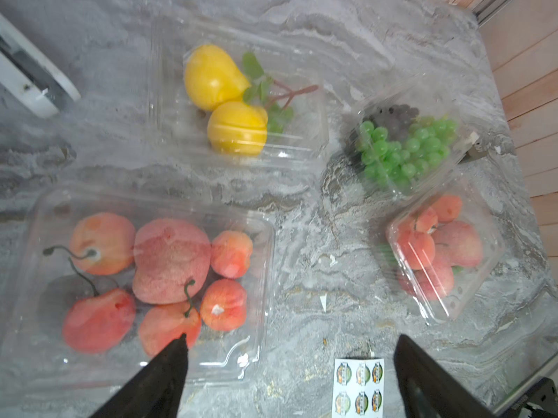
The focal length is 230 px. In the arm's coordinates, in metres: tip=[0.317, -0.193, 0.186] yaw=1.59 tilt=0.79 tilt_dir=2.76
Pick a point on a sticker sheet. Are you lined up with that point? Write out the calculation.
Sticker sheet: at (357, 399)
Going straight down, the gripper lands at: (238, 308)
Gap right in the picture: about 0.152 m
Gap up in the picture: about -0.107 m
Picture right, in the arm's axes = (cos(yaw), sin(yaw)) = (cos(1.59), sin(1.59)) = (-0.019, 1.000)
Picture up, in the arm's axes = (-sin(yaw), cos(yaw)) = (-1.000, -0.019)
Move = gap right * picture right + gap up * picture up = 0.152 * (-0.019, 1.000) + (-0.107) * (-1.000, -0.019) = (0.104, 0.154) m
Target = tip + move = (0.317, -0.193) + (0.104, 0.154) = (0.421, -0.039) m
Distance to move = sqrt(0.104^2 + 0.154^2) = 0.186 m
Lined up (within 0.02 m)? 0.186 >= 0.02, so no
